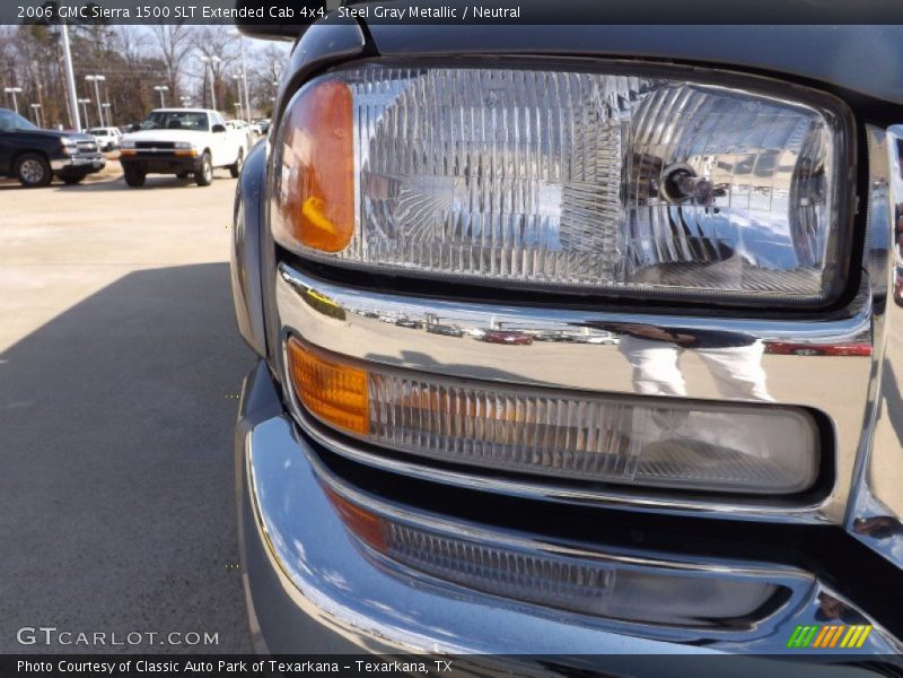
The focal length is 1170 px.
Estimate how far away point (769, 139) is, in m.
0.845
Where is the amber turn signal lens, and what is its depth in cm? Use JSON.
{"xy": [318, 168], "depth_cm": 92.4}
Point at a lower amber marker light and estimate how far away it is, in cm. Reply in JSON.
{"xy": [563, 427], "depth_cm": 90.6}
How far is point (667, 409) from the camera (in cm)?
88.4
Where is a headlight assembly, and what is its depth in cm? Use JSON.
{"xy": [571, 180], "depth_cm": 86.9}
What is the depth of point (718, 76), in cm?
84.5
